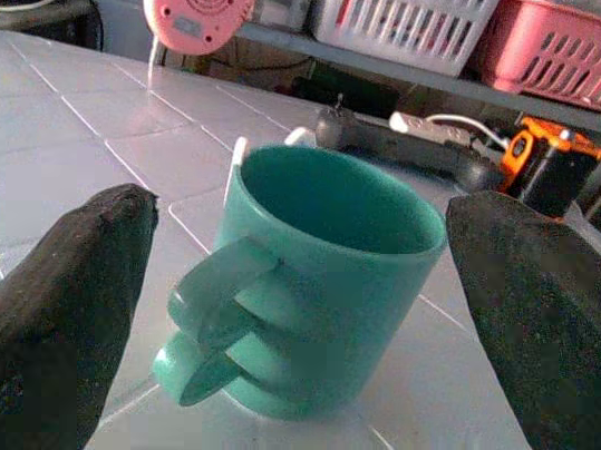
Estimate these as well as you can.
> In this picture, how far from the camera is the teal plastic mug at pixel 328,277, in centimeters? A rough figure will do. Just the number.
14
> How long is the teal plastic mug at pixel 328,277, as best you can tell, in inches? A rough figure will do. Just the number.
5
